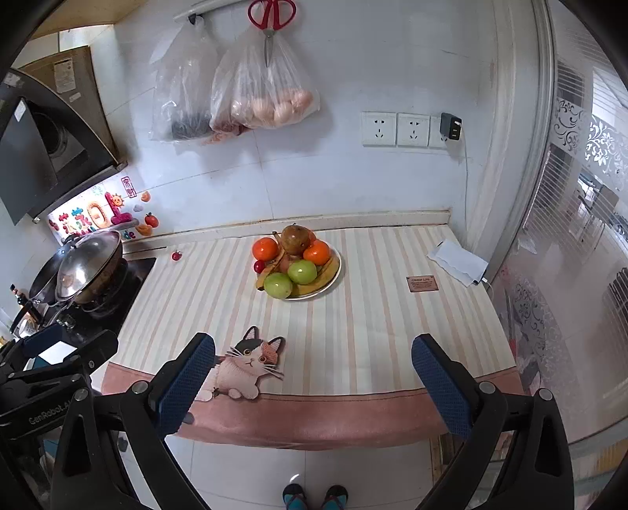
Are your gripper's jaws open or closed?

Open

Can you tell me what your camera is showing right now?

It shows a kitchen with a striped cloth-covered counter holding a plate of fruit, a stove with cookware to the left, and plastic bags hanging on the white tiled wall.

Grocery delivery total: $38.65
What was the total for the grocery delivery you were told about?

The grocery delivery total was $38.65.

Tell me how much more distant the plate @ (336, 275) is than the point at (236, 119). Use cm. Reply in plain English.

That's about 12.7 centimetres.

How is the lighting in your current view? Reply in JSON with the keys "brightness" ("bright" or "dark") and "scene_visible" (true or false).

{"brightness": "bright", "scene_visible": true}

